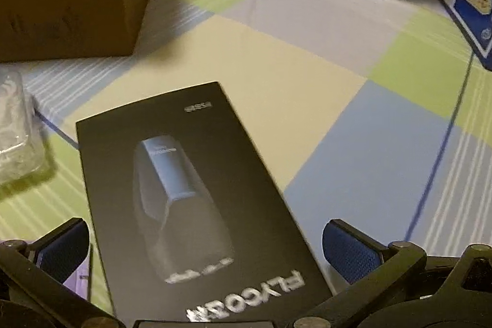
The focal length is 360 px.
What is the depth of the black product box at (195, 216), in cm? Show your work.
True size ≈ 7.8 cm
Endpoints: (97, 242), (279, 194)
Apparent size = √((279 - 97)² + (242 - 194)²) = 188 px
Depth = focal length · true size / apparent size = 360 · 7.8 / 188 = 14.9 cm
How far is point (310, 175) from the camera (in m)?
0.207
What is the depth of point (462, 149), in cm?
21.3
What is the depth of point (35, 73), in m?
0.276
